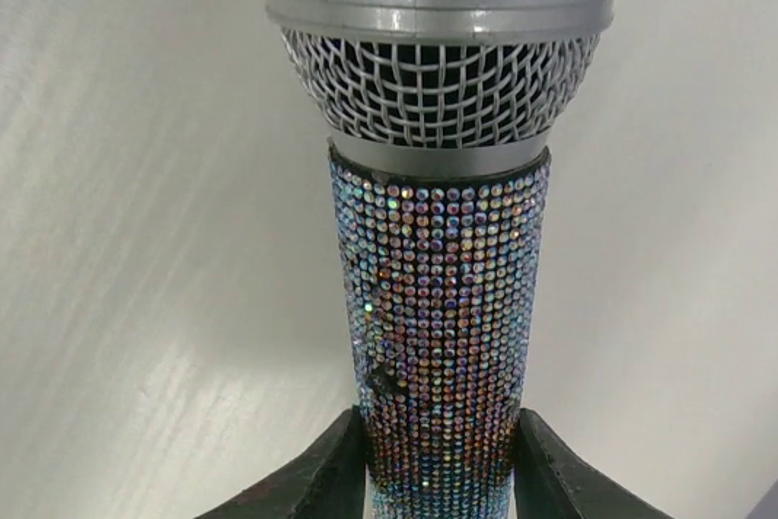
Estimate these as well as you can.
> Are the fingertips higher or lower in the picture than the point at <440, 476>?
higher
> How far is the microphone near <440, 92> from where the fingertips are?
approx 91 millimeters
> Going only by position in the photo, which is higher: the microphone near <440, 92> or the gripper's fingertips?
the microphone near <440, 92>
